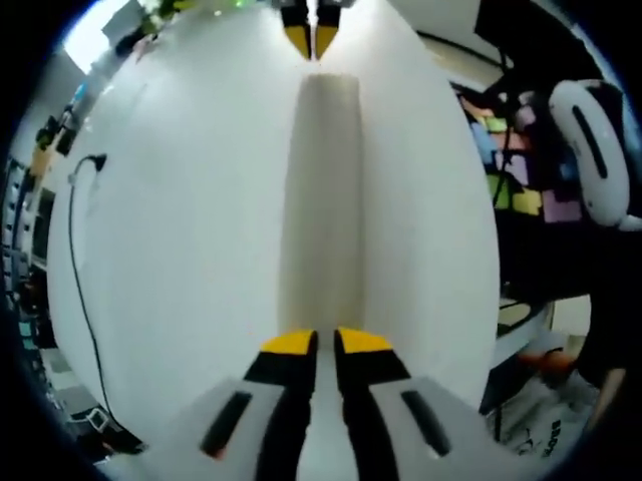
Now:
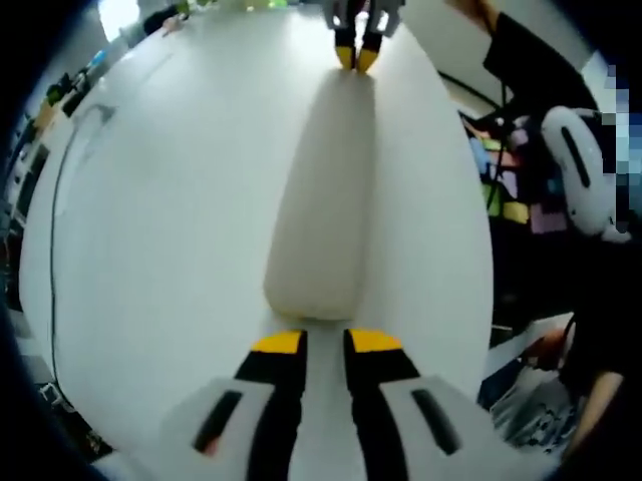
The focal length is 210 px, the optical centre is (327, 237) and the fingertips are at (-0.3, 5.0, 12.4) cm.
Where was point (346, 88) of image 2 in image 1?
[328, 87]
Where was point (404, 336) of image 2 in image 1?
[409, 342]
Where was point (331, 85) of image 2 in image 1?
[313, 84]
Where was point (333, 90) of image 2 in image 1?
[316, 90]
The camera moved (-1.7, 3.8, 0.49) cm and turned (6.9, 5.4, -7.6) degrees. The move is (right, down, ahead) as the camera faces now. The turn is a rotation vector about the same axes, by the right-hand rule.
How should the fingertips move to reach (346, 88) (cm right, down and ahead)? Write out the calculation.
In image 1: (328, 87)
Lens distortion: too large to triangulate
Depth ≈ 16.2 cm
Right of the camera ≈ 1.8 cm
Down from the camera ≈ -14.1 cm
From the fingertips = (right, down, depth) - fingertips = (1.8, -14.1, 16.2) - (-0.3, 5.0, 12.4) = (2.1, -19.1, 3.8) cm
Between the fingers? no
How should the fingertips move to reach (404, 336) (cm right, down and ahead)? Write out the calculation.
In image 1: (409, 342)
Lens distortion: too large to triangulate
Depth ≈ 13.7 cm
Right of the camera ≈ 5.7 cm
Down from the camera ≈ 7.4 cm
From the fingertips = (right, down, depth) - fingertips = (5.7, 7.4, 13.7) - (-0.3, 5.0, 12.4) = (6.0, 2.4, 1.3) cm
Between the fingers? no
